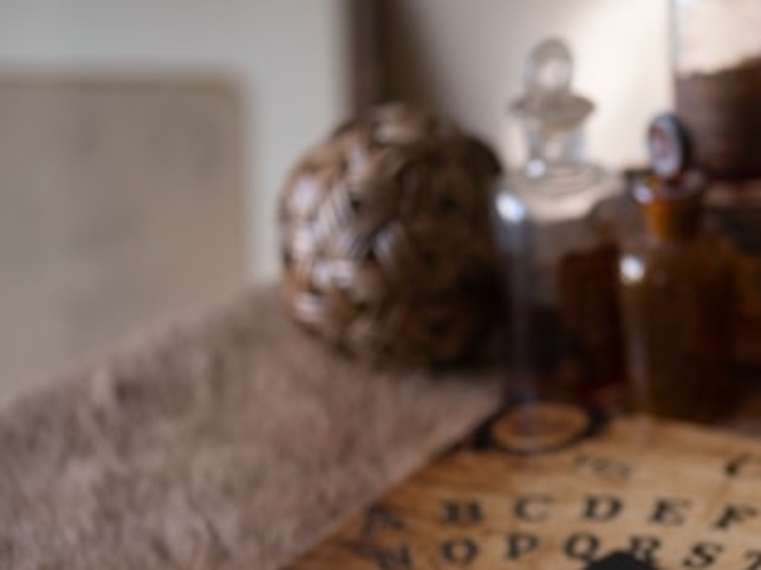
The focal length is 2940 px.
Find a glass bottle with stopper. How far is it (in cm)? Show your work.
Location: (557, 244)
Opposite edges: (547, 40), (564, 395)
Size in pixels = sqrt((564 - 547)^2 + (395 - 40)^2) = 355 px
Physical size ≈ 14.1 cm
Distance from the camera = focal length * physical size / size in pixels = 2940 * 14.1 / 355 = 116.8 cm
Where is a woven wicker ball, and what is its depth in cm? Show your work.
Location: (393, 239)
Opposite edges: (381, 105), (403, 364)
Size in pixels = sqrt((403 - 381)^2 + (364 - 105)^2) = 260 px
Physical size ≈ 10.4 cm
Distance from the camera = focal length * physical size / size in pixels = 2940 * 10.4 / 260 = 117.6 cm
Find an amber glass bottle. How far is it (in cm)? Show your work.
Location: (676, 295)
Opposite edges: (667, 118), (684, 417)
Size in pixels = sqrt((684 - 667)^2 + (417 - 118)^2) = 299 px
Physical size ≈ 11.7 cm
Distance from the camera = focal length * physical size / size in pixels = 2940 * 11.7 / 299 = 115.0 cm
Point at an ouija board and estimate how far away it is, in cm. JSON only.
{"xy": [637, 507], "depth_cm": 108.7}
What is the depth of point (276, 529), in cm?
109.0
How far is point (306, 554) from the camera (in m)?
1.06
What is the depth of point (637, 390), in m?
1.16
